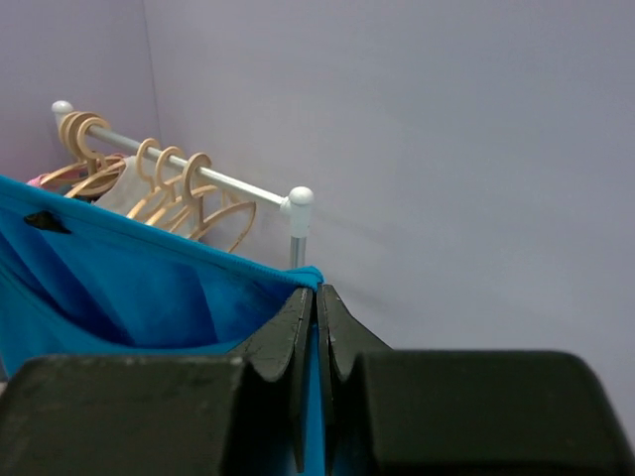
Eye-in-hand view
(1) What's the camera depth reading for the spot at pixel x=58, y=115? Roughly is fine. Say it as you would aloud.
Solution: Six hundred thirty millimetres.
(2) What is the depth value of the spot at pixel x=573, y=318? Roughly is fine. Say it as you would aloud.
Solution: Five hundred sixty-three millimetres.
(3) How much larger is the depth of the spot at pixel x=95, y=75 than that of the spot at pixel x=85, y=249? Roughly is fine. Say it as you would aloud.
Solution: Five hundred forty-one millimetres.
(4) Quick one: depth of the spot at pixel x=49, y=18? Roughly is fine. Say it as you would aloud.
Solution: Six hundred eighteen millimetres.
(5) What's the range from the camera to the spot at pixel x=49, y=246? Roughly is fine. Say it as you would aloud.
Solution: One hundred eighty millimetres.
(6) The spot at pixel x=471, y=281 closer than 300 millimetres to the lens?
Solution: No.
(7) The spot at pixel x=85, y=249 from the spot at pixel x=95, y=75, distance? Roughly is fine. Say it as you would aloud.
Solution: Six hundred eighty-nine millimetres.
